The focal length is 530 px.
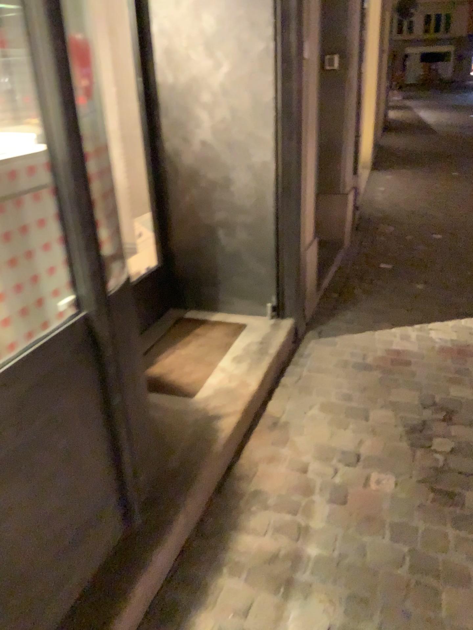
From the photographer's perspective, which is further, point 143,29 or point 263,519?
point 143,29

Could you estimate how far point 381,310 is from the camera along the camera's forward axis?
3221mm

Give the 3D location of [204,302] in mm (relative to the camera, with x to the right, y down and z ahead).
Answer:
(-171, -30, 2920)

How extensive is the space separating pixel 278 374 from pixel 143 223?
41.8 inches

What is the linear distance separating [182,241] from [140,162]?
1.48 feet

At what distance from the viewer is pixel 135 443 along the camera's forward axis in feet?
5.45

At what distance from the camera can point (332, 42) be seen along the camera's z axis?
3.77 m

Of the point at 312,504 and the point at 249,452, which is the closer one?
the point at 312,504

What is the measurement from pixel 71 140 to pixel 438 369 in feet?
6.80

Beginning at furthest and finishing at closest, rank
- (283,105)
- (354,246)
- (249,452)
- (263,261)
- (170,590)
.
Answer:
1. (354,246)
2. (263,261)
3. (283,105)
4. (249,452)
5. (170,590)

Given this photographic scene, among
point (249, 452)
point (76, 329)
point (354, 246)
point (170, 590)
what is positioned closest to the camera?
point (76, 329)

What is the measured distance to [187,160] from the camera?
2623 millimetres

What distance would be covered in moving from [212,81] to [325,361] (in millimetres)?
1444

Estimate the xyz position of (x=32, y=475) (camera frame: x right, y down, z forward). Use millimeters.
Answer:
(-441, 362, 1144)

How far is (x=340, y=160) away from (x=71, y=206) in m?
3.31

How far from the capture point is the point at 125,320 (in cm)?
153

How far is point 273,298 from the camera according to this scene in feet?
9.10

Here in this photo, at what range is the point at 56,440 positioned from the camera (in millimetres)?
1213

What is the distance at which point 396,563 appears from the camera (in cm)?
154

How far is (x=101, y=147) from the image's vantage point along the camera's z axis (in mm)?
2562

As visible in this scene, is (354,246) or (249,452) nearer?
(249,452)

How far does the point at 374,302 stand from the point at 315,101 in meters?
1.58

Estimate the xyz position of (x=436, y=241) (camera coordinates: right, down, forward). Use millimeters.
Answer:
(1731, -578, 4555)
